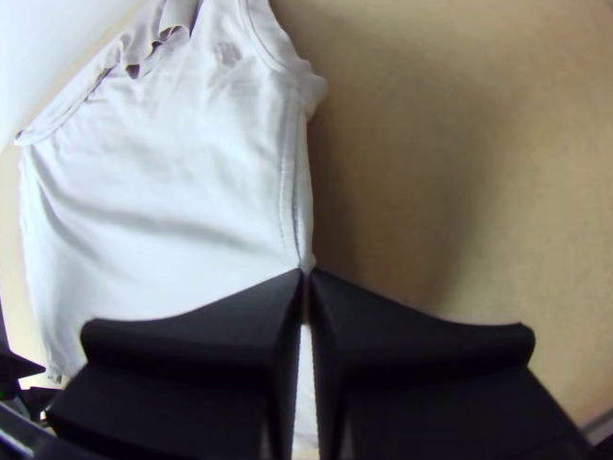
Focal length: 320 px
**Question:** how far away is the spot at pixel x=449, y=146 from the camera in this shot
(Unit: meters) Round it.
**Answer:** 0.20 meters.

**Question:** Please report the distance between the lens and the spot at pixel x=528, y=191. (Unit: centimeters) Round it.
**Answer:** 18 centimeters.

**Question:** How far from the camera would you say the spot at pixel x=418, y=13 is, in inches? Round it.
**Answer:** 8 inches.

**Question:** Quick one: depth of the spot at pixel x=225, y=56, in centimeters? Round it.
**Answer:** 24 centimeters.

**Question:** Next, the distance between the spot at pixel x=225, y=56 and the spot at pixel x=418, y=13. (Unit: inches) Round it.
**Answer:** 7 inches.

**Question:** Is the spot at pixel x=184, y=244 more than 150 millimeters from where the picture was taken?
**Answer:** Yes.

